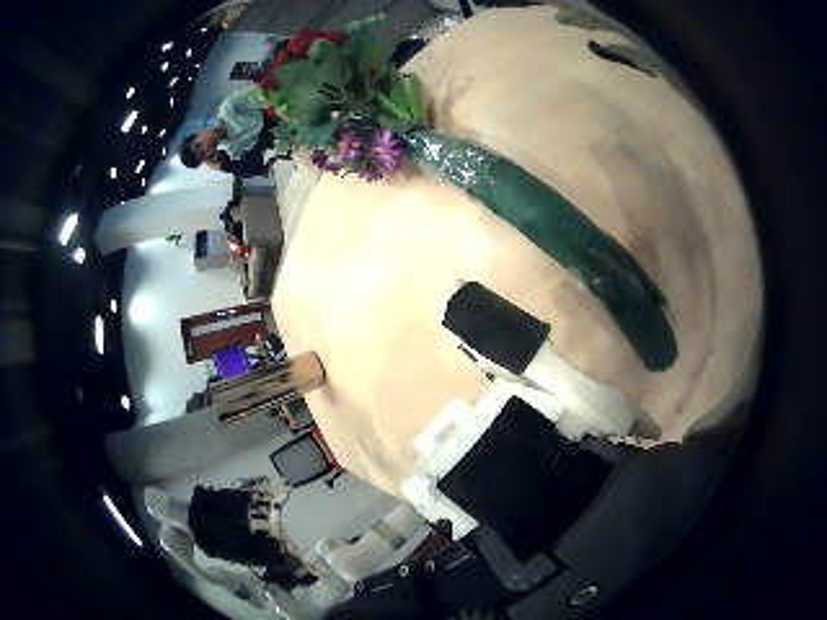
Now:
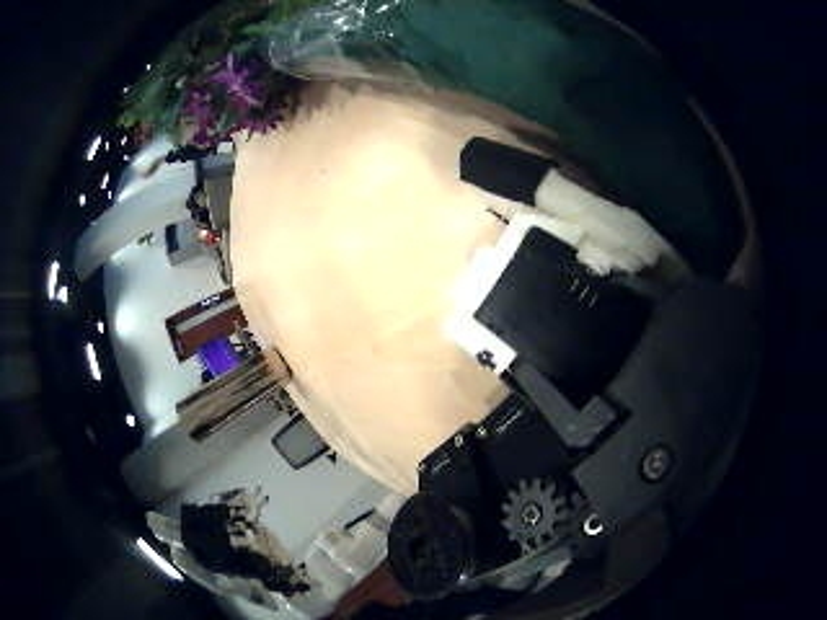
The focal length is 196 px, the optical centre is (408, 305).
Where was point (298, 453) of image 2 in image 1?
[295, 473]
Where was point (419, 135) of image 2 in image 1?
[476, 219]
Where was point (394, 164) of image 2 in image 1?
[461, 230]
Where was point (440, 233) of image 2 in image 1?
[482, 266]
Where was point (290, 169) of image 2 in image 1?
[383, 215]
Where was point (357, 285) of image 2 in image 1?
[428, 292]
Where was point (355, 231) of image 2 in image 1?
[433, 261]
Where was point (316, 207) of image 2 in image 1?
[405, 244]
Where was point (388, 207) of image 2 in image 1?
[456, 251]
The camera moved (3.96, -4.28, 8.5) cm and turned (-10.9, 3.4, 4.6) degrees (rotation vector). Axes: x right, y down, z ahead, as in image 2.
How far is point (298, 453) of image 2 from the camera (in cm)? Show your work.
Same point in image 1: (295, 473)
Lens distortion: too large to triangulate
Estimated depth ~ 141.5 cm
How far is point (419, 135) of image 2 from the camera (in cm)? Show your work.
Same point in image 1: (476, 219)
Lens distortion: too large to triangulate
Estimated depth ~ 6.5 cm
